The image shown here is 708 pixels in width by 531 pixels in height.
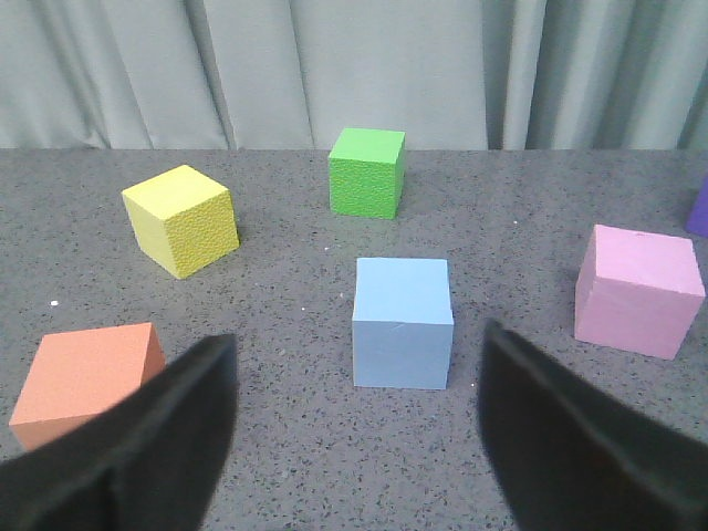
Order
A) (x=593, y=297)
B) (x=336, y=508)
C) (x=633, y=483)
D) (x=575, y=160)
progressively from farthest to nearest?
1. (x=575, y=160)
2. (x=593, y=297)
3. (x=336, y=508)
4. (x=633, y=483)

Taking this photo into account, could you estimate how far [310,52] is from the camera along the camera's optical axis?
1.864ft

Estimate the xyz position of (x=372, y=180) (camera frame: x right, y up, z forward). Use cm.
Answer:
(1.5, 5.3, 48.1)

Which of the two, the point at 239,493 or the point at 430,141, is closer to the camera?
the point at 239,493

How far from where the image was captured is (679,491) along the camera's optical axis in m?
0.063

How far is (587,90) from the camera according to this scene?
0.580 m

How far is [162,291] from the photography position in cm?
43.0

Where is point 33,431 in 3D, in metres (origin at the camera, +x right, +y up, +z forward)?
(-0.158, -0.094, 0.269)

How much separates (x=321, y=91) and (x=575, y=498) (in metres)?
0.554

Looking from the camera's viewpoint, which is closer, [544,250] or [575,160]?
[544,250]

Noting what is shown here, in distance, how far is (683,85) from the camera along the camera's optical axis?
1.848 ft

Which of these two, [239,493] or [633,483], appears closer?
[633,483]

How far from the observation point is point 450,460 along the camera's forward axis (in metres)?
0.311

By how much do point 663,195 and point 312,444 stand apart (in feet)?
1.361

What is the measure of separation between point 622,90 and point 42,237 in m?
0.609

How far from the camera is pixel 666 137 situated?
598mm

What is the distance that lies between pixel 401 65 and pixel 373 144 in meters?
0.119

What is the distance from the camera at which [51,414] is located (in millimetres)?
269

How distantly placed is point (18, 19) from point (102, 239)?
0.837ft

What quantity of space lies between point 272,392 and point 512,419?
0.276 metres

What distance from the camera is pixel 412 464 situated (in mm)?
311

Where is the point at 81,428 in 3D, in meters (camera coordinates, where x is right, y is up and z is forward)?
(-0.037, -0.026, 0.075)

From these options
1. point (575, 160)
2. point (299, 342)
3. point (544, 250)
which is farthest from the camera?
point (575, 160)
